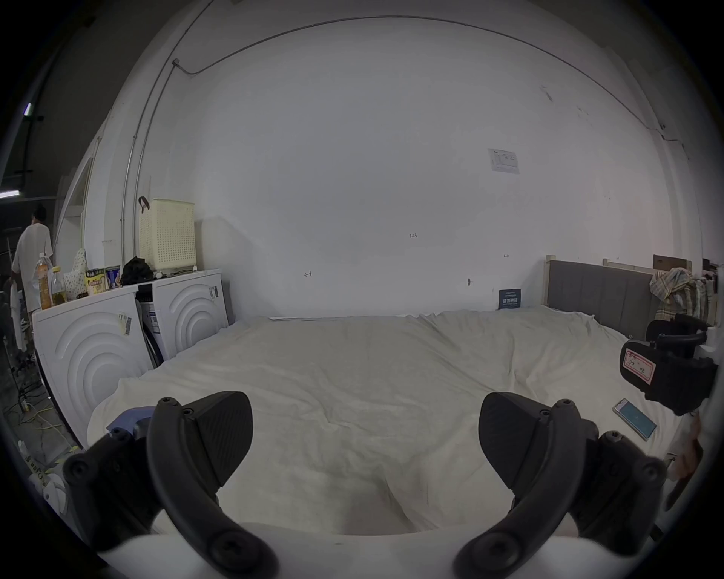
pixel 249,234 z distance from camera: 129.0 centimetres
estimated 3D distance, pixel 359,129 to pixel 364,172: 30.9 centimetres
spatial distance pixel 314,202 to pixel 249,234: 50.2 centimetres
camera range to pixel 479,179: 108.8 centimetres
range to pixel 364,172: 115.8 centimetres
pixel 314,202 camera range: 121.7 centimetres
pixel 190,198 distance from viewpoint: 128.3 centimetres
distance from camera to pixel 359,129: 110.8 centimetres
